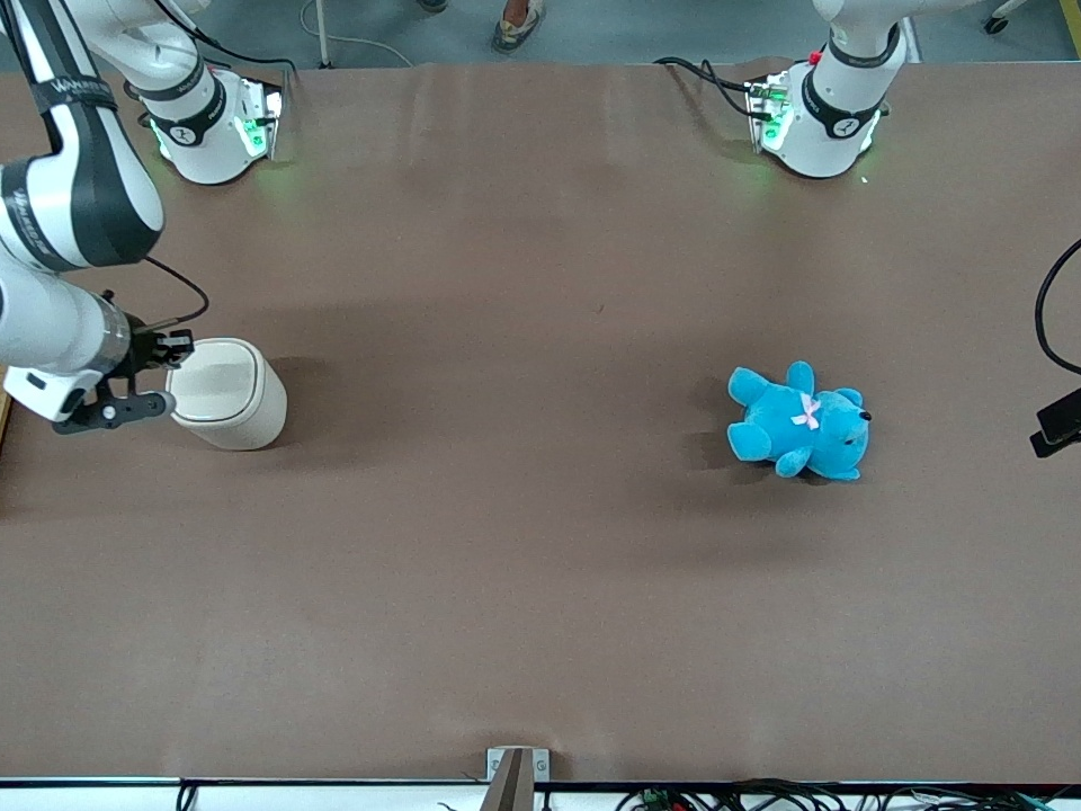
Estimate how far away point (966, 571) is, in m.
1.042
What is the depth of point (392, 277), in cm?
122.5
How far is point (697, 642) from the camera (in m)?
1.013
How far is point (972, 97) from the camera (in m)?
1.337
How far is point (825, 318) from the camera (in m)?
1.184
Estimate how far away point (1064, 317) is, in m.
1.177
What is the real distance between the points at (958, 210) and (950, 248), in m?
0.078
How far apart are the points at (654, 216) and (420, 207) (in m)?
0.399
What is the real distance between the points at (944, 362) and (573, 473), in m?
0.605
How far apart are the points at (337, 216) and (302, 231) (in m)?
0.064
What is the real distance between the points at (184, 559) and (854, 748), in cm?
95.0
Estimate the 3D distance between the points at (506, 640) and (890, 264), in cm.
85.6
